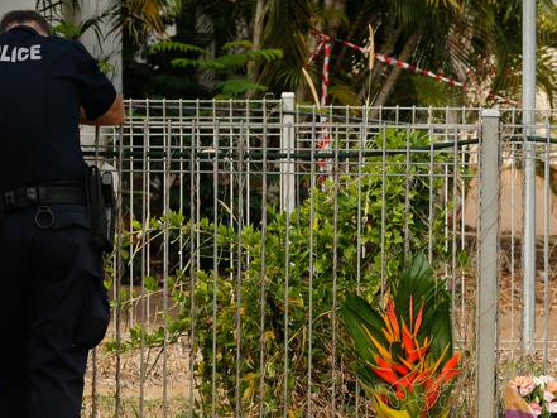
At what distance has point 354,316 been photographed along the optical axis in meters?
12.6

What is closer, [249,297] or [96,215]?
[96,215]

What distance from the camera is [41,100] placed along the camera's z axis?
35.3ft

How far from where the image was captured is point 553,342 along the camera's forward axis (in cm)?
2130

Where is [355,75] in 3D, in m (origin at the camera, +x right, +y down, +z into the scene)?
(0.82, -1.43, 31.44)

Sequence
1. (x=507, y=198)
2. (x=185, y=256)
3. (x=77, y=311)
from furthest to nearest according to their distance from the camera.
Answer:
(x=507, y=198), (x=185, y=256), (x=77, y=311)

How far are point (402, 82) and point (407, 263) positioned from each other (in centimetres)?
1910

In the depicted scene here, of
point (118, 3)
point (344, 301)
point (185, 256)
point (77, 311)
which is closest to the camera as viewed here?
point (77, 311)

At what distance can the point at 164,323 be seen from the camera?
525 inches

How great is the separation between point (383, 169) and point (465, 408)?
1.15 meters

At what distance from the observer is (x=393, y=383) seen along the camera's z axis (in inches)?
489

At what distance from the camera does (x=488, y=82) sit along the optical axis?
3159cm

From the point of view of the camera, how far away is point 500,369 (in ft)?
46.0

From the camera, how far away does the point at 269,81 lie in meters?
29.5

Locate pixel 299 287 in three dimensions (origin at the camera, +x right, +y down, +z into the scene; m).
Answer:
(0.10, 0.36, 13.61)

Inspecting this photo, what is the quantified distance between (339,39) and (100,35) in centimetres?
253

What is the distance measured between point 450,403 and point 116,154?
1.79 meters

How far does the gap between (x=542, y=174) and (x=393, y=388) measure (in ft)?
50.9

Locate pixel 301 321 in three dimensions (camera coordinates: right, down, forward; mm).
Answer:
(105, 519, 13576)

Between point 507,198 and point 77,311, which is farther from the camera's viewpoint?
point 507,198

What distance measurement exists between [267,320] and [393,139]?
50.3 inches

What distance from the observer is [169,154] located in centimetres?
1265

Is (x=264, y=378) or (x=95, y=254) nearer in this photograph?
(x=95, y=254)
